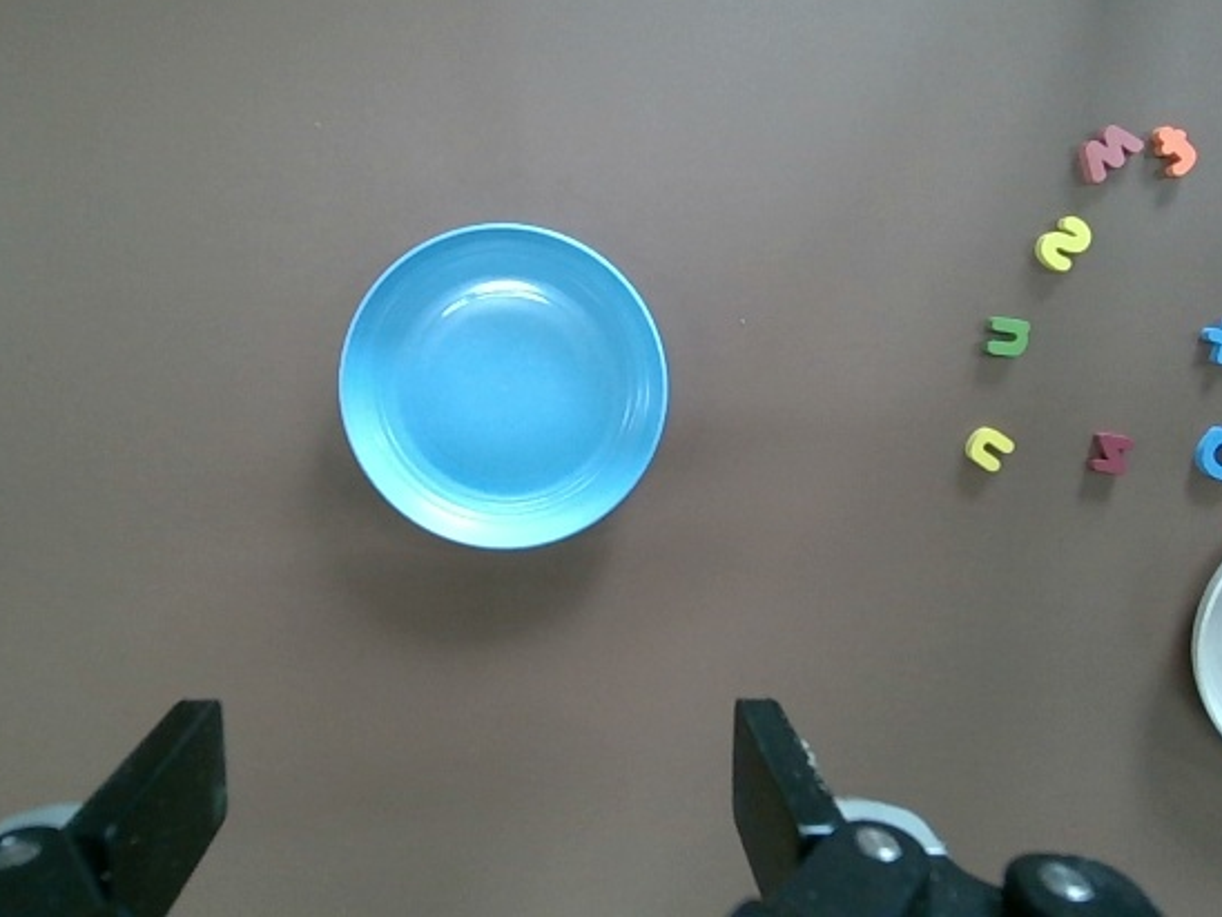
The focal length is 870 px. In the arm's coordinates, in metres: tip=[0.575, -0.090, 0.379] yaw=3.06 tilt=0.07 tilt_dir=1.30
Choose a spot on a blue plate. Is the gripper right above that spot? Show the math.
Blue plate: at (500, 364)
Spot straight below the gripper: (527, 395)
Gap right in the picture ~ -0.016 m
Gap up in the picture ~ 0.020 m
Picture right, in the arm's axes = (cos(yaw), sin(yaw)) = (cos(3.06), sin(3.06)) = (-0.997, 0.082)
Picture up, in the arm's axes = (-sin(yaw), cos(yaw)) = (-0.082, -0.997)
Move = gap right * picture right + gap up * picture up = -0.016 * (-0.997, 0.082) + 0.020 * (-0.082, -0.997) = (0.014, -0.021) m
Target = tip + move = (0.575, -0.090) + (0.014, -0.021) = (0.589, -0.111) m
Distance to move = sqrt(0.014**2 + (-0.021)**2) = 0.025 m
Lined up (within 0.02 m)? 0.025 >= 0.02, so no
